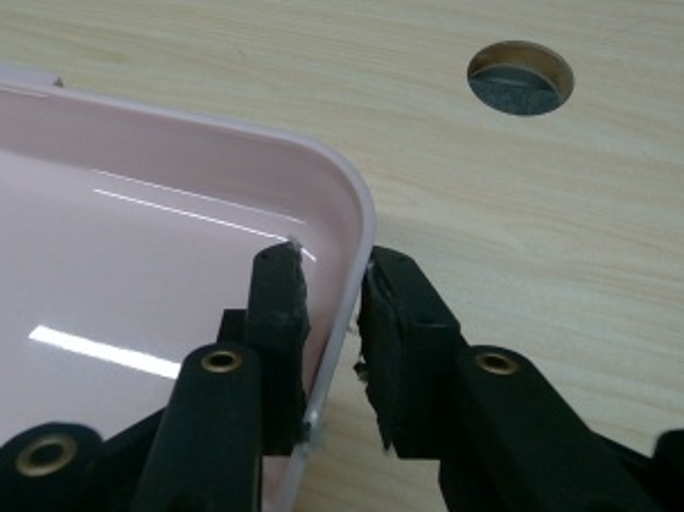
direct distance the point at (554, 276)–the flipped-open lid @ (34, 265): 200 millimetres
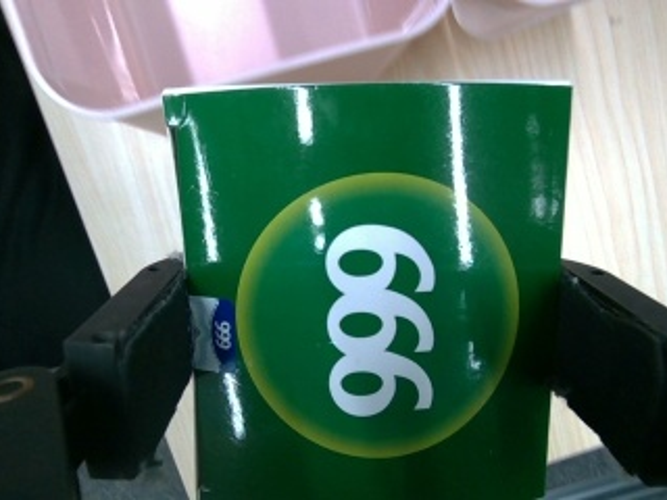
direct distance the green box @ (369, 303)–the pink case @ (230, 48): 251 millimetres
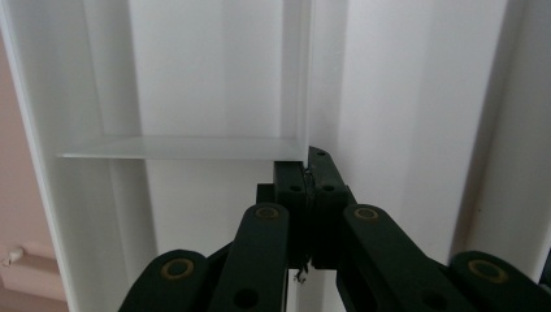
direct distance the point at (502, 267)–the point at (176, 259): 68 millimetres
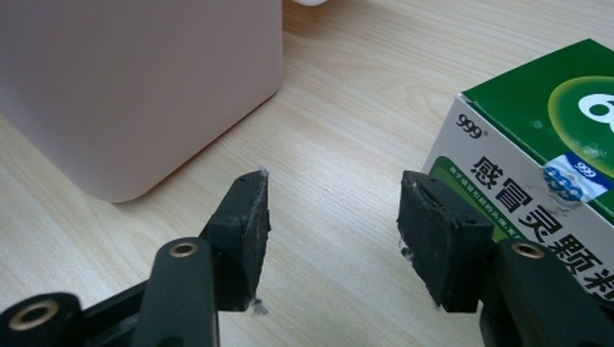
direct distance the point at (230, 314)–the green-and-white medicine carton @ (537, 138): 142 millimetres
